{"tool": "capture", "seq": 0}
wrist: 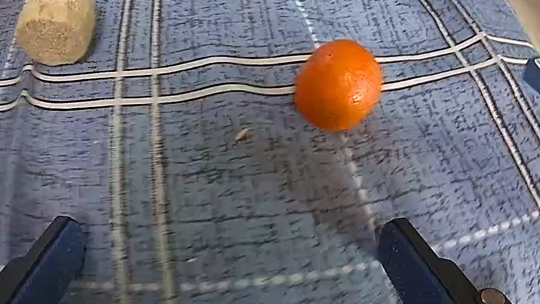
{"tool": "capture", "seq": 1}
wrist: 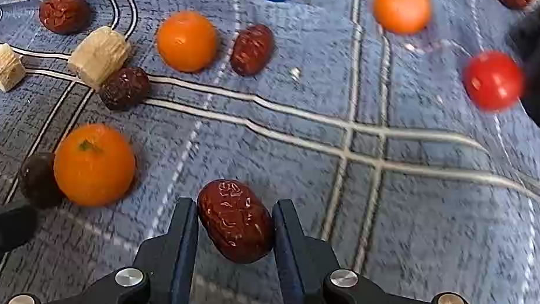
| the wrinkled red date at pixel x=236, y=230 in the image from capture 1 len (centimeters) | 3.1 |
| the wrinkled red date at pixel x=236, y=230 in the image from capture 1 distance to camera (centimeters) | 10.9 |
